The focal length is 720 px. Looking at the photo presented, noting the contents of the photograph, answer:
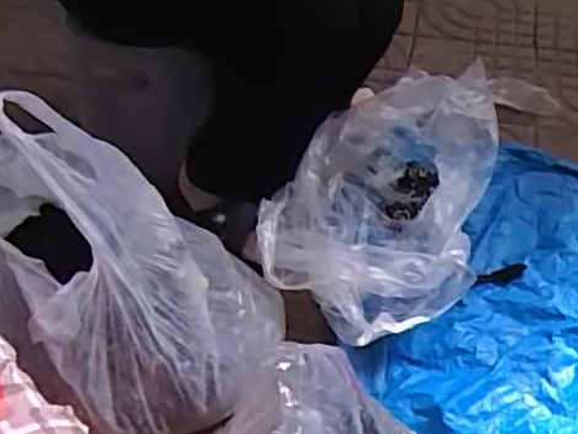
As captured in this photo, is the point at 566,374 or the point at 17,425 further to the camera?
the point at 566,374

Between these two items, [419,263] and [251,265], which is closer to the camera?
[419,263]

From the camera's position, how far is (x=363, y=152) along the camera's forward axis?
118.0 cm

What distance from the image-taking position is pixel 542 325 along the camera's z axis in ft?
3.197

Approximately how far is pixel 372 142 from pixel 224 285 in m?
0.412

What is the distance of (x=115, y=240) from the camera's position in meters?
0.761

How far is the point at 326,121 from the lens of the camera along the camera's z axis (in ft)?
3.517

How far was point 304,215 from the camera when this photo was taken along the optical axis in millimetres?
1029

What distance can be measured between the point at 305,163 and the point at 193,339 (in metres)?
0.314

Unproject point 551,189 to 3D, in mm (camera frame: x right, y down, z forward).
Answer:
(440, -48, 1159)

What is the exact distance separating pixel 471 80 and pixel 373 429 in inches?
22.74

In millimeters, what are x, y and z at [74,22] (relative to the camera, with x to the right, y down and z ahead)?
(-286, -264, 1082)

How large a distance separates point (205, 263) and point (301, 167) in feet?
0.659

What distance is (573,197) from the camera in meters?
1.151

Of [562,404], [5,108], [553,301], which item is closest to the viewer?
[5,108]

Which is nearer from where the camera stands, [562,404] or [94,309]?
[94,309]

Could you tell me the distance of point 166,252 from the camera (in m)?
0.820

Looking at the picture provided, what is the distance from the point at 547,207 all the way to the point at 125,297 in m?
0.707

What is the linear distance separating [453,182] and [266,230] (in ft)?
0.964

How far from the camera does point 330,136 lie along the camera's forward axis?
1.102m

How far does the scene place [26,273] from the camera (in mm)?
779

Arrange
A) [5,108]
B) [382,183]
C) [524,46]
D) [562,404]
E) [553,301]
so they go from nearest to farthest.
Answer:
[5,108]
[562,404]
[553,301]
[382,183]
[524,46]

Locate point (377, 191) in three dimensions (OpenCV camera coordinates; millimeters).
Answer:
(142, -41, 1146)
